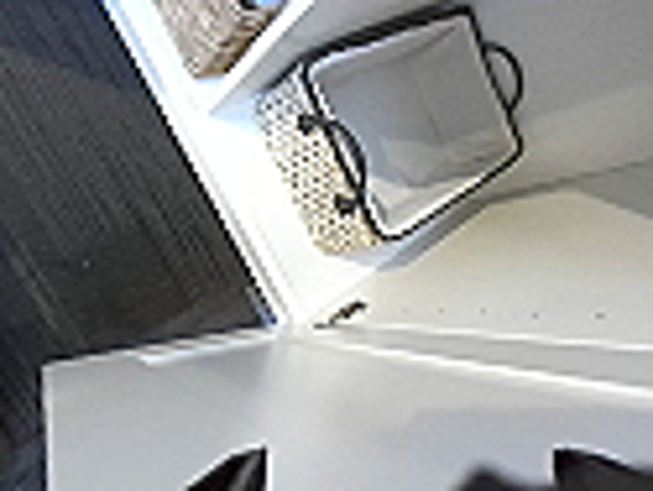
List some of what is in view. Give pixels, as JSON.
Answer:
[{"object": "wire-rimmed basket", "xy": [415, 122]}]

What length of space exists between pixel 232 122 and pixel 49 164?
0.287m

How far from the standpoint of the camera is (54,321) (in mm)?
695

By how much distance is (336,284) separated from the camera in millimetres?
848

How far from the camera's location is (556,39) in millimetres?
725

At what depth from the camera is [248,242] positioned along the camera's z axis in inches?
31.90

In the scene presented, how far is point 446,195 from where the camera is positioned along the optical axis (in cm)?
77.5

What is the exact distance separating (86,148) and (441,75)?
63.6 centimetres

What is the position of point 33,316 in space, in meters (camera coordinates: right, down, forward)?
(-0.432, 0.105, 0.683)

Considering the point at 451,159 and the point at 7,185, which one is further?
the point at 451,159

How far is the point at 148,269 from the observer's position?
768 millimetres

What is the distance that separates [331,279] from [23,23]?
24.94 inches

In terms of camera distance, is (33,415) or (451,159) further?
(451,159)

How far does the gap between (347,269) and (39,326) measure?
50.4 cm

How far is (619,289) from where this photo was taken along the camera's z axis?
41.1cm

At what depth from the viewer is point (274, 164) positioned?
803mm

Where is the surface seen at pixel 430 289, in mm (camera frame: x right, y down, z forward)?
(153, 65, 660)
